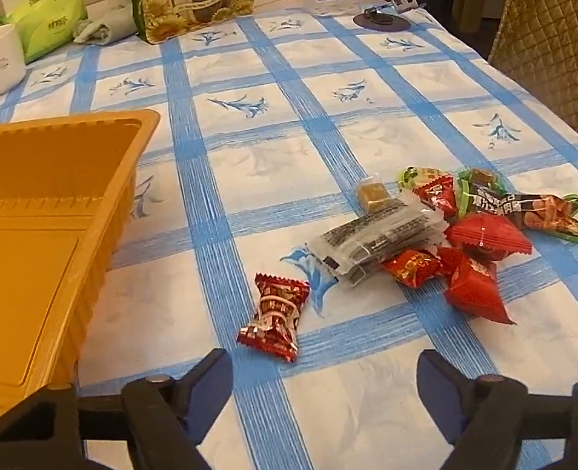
From this vantage point, how far off is the surface at (x=402, y=144)?
A. 868 mm B. 394 mm C. 585 mm
B
What's the distance from my viewpoint to the surface at (x=484, y=34)?
A. 5482 mm B. 3783 mm C. 2611 mm
C
Quick one: the surface at (x=382, y=146) or the surface at (x=423, y=261), which is farther out from the camera?
A. the surface at (x=423, y=261) B. the surface at (x=382, y=146)
B
What distance is the surface at (x=427, y=328) from the camera at?
A. 260 mm B. 796 mm C. 455 mm
A
